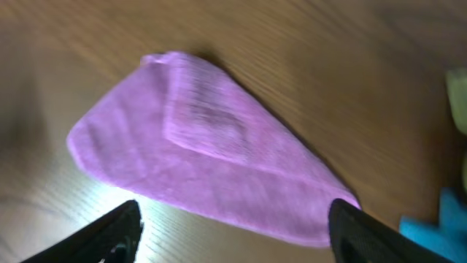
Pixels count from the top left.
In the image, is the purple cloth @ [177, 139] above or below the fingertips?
In the image, the purple cloth @ [177, 139] is above the fingertips.

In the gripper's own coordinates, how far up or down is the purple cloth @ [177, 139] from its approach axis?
The gripper should go 6 cm down.

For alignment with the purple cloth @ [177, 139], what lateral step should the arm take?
7 cm left or so.

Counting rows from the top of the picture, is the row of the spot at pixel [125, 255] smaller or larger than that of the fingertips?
The row number is larger for the spot at pixel [125, 255].

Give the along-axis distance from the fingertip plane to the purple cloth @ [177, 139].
Around 19 cm to go.

